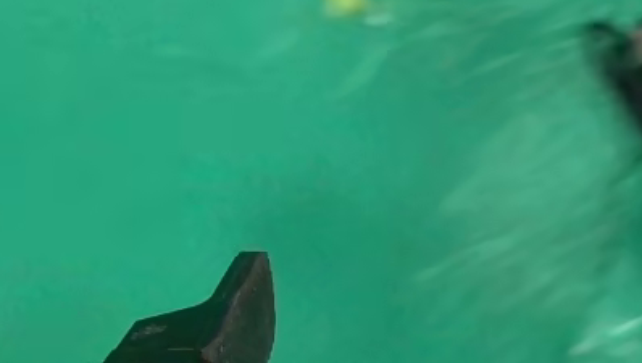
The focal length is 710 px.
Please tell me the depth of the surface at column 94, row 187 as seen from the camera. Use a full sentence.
Looking through the camera, the surface at column 94, row 187 is about 221 mm away.

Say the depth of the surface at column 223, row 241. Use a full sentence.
Seen from the camera, the surface at column 223, row 241 lies at a depth of 214 mm.

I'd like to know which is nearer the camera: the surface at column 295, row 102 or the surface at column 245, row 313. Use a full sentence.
When the surface at column 295, row 102 and the surface at column 245, row 313 are compared by distance to the camera, the closer is the surface at column 245, row 313.

